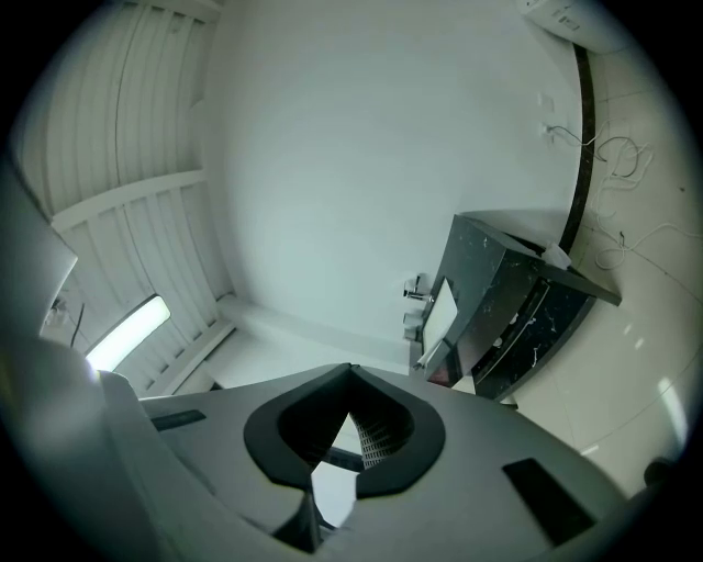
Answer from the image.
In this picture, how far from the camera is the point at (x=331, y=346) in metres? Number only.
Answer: 1.50
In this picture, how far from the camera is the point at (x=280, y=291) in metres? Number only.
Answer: 1.63
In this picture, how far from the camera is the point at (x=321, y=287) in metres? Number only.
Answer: 1.42
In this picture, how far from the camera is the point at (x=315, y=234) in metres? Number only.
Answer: 1.18
